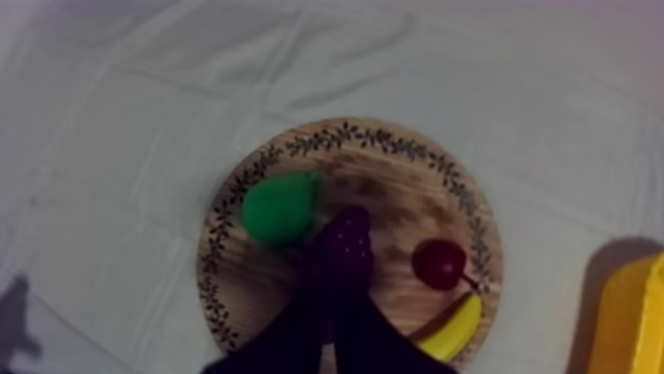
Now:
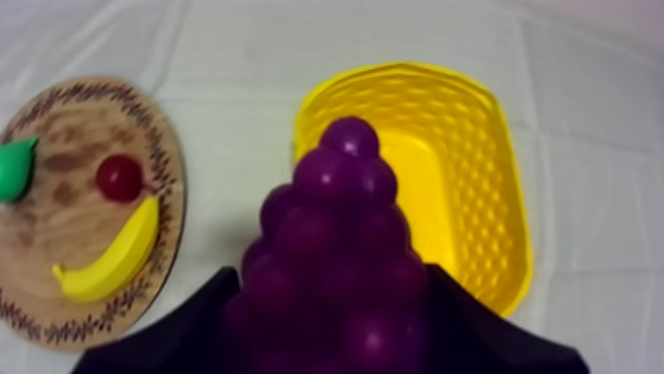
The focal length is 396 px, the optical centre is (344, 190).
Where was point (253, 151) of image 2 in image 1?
[557, 265]
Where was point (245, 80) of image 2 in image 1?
[558, 190]
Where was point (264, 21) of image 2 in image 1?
[575, 130]
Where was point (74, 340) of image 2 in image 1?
out of view
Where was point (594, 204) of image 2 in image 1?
out of view
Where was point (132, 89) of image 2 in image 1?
[454, 165]
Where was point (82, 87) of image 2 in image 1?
[389, 136]
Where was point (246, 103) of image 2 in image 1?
[557, 215]
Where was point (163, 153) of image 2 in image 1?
[485, 248]
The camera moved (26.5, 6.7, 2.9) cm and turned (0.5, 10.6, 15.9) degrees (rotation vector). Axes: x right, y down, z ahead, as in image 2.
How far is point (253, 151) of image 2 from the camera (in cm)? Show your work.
Match in image 1: (557, 265)
Lens distortion: too large to triangulate
Depth ~ 39.0 cm
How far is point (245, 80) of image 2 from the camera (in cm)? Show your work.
Match in image 1: (558, 190)
Lens distortion: too large to triangulate
Depth ~ 40.9 cm
